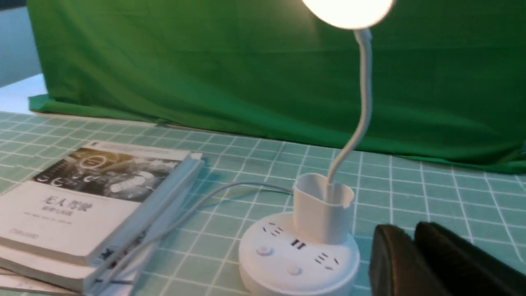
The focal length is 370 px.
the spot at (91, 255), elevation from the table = 3.6 centimetres
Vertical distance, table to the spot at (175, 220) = 0.0 centimetres
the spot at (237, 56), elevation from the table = 14.9 centimetres
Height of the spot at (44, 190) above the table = 4.1 centimetres
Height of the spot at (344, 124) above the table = 4.1 centimetres
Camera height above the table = 32.2 centimetres
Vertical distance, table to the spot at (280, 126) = 2.8 centimetres
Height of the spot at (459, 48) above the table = 18.0 centimetres
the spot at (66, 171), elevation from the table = 4.1 centimetres
